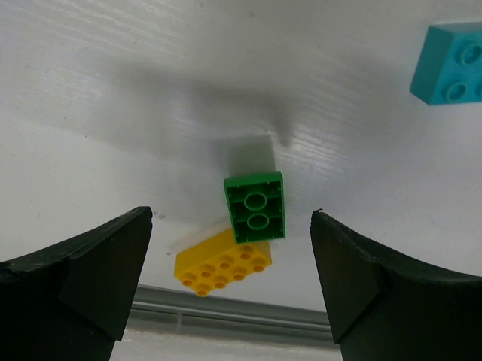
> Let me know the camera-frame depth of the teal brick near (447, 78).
roughly 0.132 meters
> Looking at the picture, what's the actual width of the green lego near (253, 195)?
roughly 0.031 meters
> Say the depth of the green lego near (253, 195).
roughly 0.169 meters
